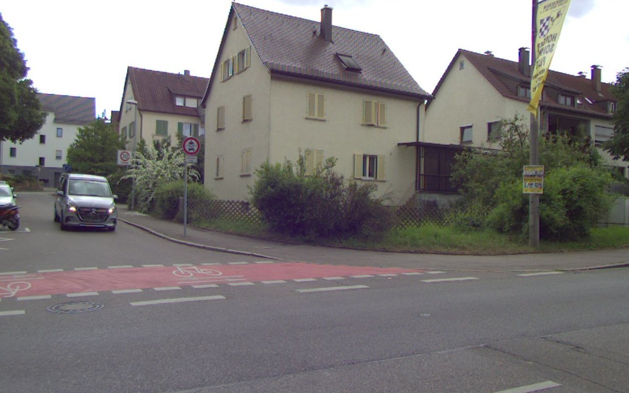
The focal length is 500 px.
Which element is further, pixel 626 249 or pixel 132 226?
pixel 132 226

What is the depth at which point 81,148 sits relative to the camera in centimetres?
4154

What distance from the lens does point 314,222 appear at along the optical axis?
53.9 feet

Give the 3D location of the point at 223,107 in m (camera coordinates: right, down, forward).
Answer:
(-5.44, -5.07, 29.08)

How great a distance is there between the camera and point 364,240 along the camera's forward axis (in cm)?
1505

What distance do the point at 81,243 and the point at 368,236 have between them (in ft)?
27.6

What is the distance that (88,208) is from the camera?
16.9m

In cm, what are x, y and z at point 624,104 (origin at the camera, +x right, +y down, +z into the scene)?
(1723, -500, 2996)

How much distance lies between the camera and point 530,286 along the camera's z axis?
9426 millimetres

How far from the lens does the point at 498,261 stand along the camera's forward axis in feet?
43.8

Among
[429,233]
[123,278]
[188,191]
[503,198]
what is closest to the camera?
[123,278]

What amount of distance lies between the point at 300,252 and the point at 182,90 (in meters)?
40.4

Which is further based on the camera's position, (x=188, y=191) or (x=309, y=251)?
(x=188, y=191)

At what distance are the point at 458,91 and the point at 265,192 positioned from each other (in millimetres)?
26950

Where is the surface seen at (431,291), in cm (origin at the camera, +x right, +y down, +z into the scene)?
(192, 152, 853)

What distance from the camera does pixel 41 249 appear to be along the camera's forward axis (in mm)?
11587

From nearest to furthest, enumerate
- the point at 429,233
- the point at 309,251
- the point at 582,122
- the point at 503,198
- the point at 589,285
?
the point at 589,285 → the point at 309,251 → the point at 429,233 → the point at 503,198 → the point at 582,122

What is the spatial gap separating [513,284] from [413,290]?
216 cm

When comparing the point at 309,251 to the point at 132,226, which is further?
the point at 132,226

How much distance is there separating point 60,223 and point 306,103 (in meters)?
13.6

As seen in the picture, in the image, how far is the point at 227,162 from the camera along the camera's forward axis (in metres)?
28.3

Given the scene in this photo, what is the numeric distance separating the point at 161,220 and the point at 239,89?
10.4 meters

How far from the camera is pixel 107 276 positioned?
351 inches
